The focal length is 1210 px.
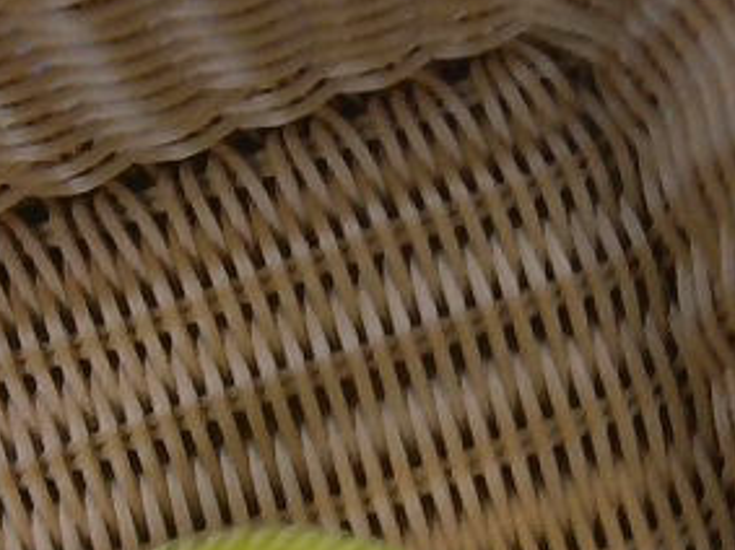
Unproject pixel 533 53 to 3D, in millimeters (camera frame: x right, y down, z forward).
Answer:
(34, -46, 251)

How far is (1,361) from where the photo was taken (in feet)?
0.820

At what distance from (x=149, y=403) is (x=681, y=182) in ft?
0.386

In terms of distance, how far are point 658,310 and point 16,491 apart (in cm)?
13.7

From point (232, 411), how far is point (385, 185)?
56mm

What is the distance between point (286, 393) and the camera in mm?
247

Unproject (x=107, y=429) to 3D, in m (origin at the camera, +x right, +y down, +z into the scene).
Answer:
(-0.053, 0.032, 0.248)

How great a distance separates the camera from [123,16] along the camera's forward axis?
20.9 cm

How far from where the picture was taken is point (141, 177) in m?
0.252

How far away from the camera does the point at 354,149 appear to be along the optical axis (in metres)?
0.250

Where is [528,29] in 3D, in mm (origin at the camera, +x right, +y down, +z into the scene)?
(33, -50, 250)

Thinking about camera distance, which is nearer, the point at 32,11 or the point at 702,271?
the point at 32,11

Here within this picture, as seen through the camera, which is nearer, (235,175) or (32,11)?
(32,11)

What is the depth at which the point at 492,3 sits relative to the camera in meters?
0.240

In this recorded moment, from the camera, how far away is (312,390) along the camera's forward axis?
0.808 feet

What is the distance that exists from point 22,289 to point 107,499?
1.85 inches

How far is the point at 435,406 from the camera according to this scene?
246mm

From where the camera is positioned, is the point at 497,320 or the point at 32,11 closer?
the point at 32,11

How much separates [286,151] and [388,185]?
22 millimetres

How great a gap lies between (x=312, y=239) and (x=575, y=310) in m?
0.056

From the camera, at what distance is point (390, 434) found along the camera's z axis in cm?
24.5
